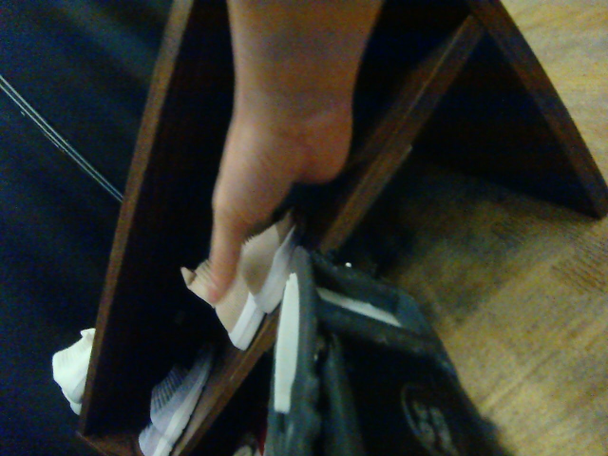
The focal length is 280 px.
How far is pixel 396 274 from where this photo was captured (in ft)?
0.964

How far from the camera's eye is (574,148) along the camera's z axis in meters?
0.144

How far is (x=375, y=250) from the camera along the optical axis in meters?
0.347

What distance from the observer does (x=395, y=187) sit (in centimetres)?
38.7
